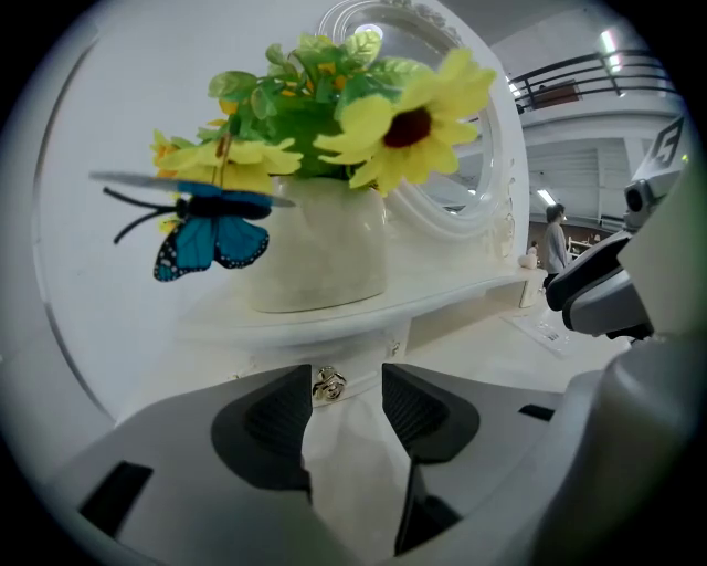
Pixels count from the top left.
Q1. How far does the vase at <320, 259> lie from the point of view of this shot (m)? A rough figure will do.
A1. The depth of the vase at <320, 259> is 0.09 m.

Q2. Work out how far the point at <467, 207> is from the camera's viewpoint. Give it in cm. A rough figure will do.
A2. From the lens, the point at <467, 207> is about 33 cm away.

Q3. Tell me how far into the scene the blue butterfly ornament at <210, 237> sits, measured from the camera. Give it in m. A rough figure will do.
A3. The camera is separated from the blue butterfly ornament at <210, 237> by 0.03 m.

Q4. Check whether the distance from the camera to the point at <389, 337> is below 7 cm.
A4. nope

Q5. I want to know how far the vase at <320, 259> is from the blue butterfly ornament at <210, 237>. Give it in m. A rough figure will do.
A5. The Euclidean distance from the vase at <320, 259> to the blue butterfly ornament at <210, 237> measures 0.06 m.

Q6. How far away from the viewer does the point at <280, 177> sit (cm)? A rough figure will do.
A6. From the lens, the point at <280, 177> is about 7 cm away.

